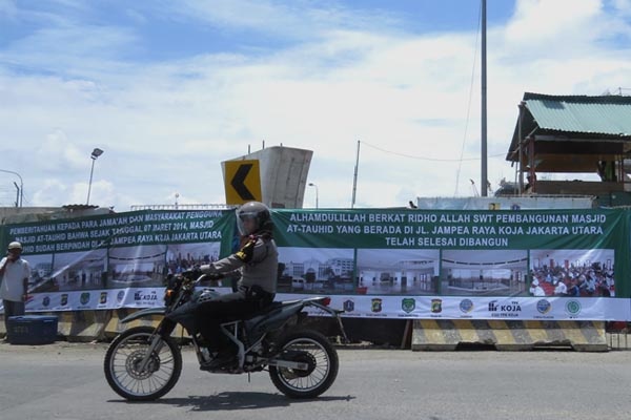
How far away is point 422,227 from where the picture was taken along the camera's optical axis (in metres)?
11.6

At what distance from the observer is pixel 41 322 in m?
12.3

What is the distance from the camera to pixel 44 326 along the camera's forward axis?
1234 cm

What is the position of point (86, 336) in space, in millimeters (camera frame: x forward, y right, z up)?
(12508, -3955, -2191)

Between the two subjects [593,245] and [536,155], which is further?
[536,155]

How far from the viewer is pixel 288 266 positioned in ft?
38.7

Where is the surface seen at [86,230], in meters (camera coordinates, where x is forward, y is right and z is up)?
(13.30, -4.21, -0.38)

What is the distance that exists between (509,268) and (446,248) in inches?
40.8

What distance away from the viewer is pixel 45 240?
45.8 feet

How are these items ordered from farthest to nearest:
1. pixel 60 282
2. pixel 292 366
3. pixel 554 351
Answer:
pixel 60 282
pixel 554 351
pixel 292 366

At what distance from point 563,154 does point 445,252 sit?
16274mm

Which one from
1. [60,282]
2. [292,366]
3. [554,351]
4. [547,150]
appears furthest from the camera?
[547,150]

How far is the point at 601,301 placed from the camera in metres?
11.2

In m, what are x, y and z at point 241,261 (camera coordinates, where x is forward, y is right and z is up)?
(7.16, -0.73, -0.51)

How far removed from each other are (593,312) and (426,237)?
2802 millimetres

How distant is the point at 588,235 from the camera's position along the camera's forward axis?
11.4 meters

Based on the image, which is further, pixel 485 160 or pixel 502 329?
pixel 485 160

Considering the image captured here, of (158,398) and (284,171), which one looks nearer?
(158,398)

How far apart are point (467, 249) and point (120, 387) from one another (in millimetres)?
6210

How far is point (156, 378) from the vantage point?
7.42 metres

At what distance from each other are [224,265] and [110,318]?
20.1 ft

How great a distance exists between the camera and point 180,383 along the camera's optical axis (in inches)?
327

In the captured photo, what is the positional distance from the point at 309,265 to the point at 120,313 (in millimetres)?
3430
